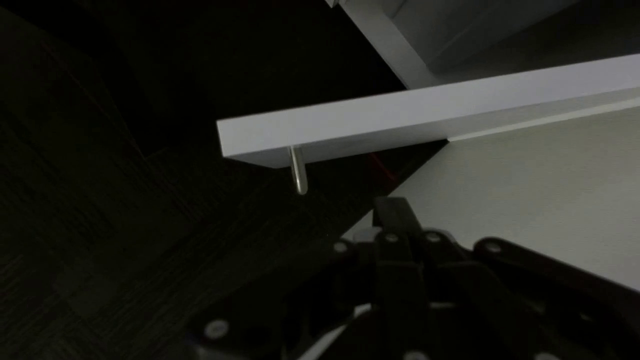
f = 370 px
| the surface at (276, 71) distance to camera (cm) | 108.5 |
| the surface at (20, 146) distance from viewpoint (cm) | 98.9 |
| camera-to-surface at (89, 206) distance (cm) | 102.2 |
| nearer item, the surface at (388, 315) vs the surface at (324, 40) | surface at (388, 315) |
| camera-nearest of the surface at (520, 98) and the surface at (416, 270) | surface at (416, 270) |
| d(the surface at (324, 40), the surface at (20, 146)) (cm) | 88.8 |
